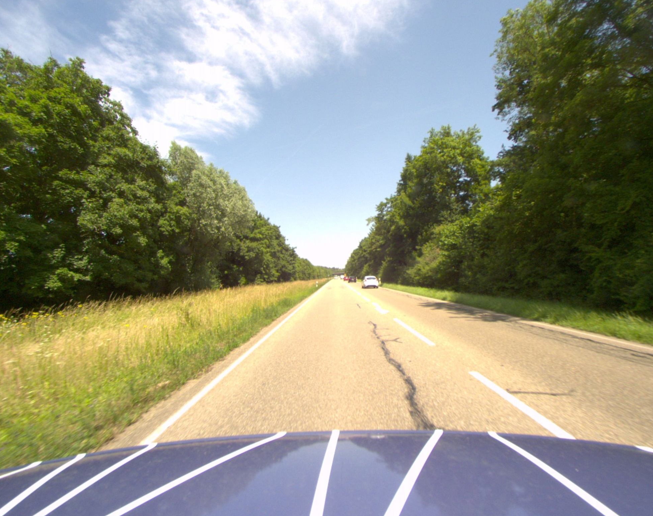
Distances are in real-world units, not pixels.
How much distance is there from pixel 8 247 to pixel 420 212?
33.8 meters

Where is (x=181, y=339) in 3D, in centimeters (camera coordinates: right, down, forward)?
(-365, 209, 772)

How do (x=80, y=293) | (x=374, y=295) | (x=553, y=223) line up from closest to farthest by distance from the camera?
(x=553, y=223) < (x=374, y=295) < (x=80, y=293)

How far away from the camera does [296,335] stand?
344 inches

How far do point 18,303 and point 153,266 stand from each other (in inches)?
333

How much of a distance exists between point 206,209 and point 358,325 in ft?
78.0

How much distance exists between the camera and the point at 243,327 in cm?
900

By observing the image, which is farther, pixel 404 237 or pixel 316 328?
pixel 404 237

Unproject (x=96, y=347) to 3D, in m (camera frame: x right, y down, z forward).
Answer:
(-4.57, 1.80, 6.13)

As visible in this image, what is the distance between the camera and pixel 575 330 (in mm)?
7439

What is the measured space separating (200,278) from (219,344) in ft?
90.4

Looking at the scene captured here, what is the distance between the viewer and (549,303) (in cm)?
1377

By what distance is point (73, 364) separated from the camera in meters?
5.40

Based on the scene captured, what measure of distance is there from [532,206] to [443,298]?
6434 mm

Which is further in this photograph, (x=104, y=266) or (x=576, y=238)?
(x=104, y=266)

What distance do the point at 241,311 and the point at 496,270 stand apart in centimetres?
1584

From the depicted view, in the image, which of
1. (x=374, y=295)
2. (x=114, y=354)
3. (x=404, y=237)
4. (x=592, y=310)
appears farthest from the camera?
(x=404, y=237)

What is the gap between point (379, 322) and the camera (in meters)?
10.4

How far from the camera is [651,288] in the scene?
8.01 metres

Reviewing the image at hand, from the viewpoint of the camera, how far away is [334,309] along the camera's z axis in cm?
1520

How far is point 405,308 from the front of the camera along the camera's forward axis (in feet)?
47.6

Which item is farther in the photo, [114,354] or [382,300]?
[382,300]

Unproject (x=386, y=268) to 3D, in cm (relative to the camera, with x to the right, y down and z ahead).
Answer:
(1290, 243, 6426)
